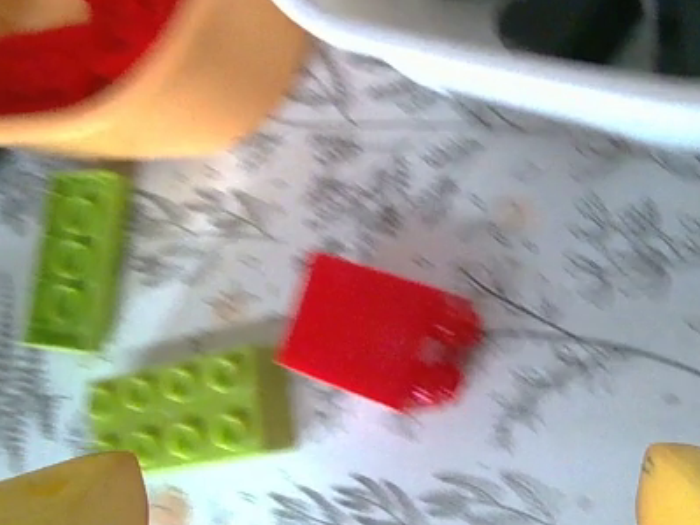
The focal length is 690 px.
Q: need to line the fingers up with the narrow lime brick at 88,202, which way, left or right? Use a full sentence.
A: Measured against the claw, the narrow lime brick at 88,202 lies left.
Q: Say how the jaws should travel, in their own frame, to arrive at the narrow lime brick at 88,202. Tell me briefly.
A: Move 10.7 cm left, 2.6 cm down and 15.8 cm forward.
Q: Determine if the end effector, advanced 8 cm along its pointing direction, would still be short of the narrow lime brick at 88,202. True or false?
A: true
